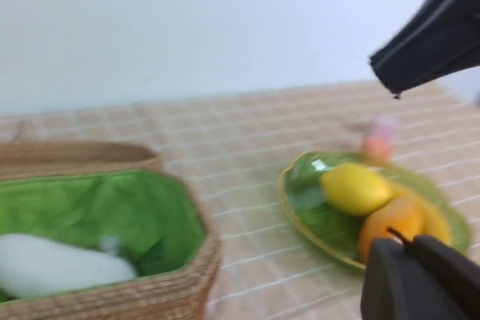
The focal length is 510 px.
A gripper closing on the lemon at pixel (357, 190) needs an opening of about 3 in.
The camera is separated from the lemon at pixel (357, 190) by 26 in.
